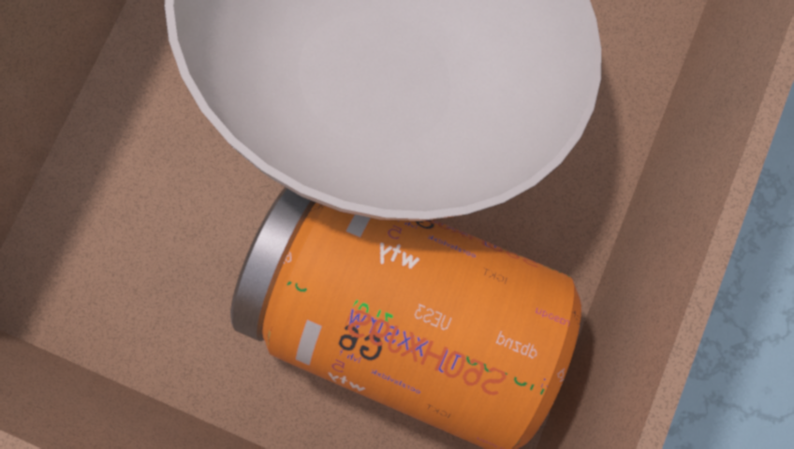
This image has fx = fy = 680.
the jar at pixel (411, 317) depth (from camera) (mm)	256
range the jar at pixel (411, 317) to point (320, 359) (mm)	42
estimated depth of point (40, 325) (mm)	337
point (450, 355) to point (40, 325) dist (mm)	214
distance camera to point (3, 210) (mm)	332
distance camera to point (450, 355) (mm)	256
